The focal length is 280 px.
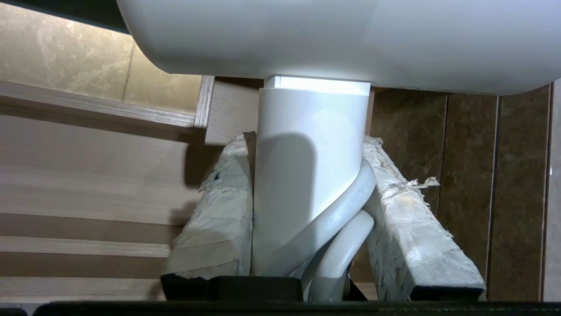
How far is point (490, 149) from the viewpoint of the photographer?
391 millimetres

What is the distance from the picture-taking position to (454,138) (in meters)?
0.448

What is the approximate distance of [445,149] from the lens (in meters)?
0.459

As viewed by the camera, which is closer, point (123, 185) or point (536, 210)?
point (536, 210)

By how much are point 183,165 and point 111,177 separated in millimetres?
117

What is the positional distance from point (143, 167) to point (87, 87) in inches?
14.50

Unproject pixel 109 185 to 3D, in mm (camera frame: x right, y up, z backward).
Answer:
(-288, -45, -468)

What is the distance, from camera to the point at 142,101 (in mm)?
727

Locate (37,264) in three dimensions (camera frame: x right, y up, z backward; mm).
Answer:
(-276, -119, -314)

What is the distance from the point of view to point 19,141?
1.406 feet

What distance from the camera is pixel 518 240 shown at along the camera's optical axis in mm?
341

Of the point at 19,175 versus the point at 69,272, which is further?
the point at 19,175

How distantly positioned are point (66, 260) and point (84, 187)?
15.4cm

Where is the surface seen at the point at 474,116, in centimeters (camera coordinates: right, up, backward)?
(28.9, 6.4, -42.0)

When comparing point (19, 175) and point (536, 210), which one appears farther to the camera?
point (19, 175)

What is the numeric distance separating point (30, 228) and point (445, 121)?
63.8 centimetres

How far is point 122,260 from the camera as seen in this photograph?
0.361m

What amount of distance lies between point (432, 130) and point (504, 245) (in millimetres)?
212

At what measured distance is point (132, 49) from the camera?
2.376 ft

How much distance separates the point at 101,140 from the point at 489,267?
60.6 centimetres

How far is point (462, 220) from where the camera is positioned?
1.355ft
